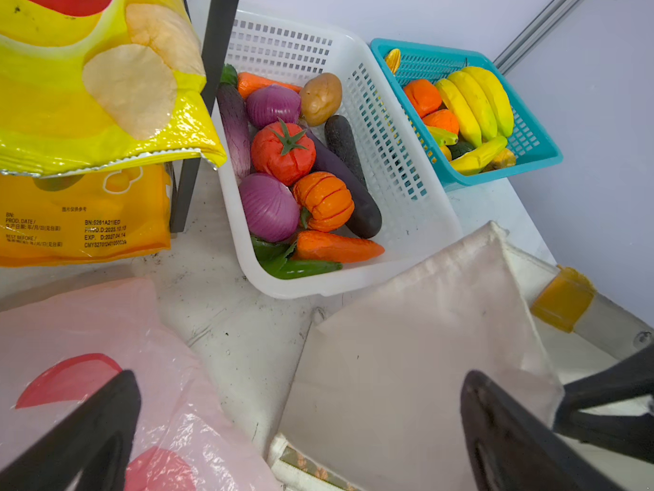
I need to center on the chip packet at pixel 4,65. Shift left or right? left
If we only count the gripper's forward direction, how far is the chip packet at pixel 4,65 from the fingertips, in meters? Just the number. 0.078
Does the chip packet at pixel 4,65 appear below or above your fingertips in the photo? above
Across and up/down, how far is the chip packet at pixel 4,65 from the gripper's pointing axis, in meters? left: 0.117, up: 0.078
